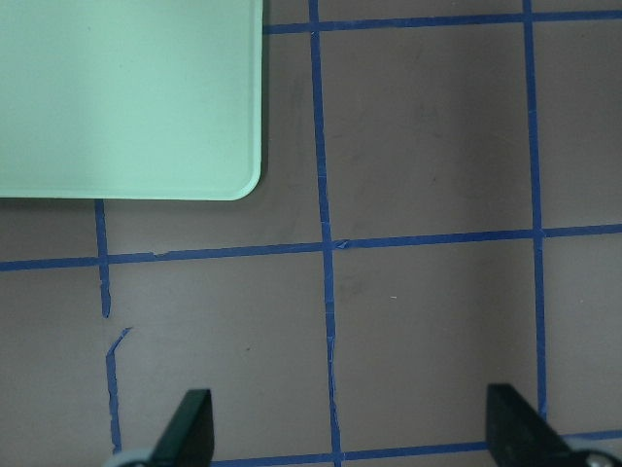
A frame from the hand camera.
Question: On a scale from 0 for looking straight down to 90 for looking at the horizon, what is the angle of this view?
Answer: 3°

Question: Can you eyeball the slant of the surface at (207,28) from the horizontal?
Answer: 0°

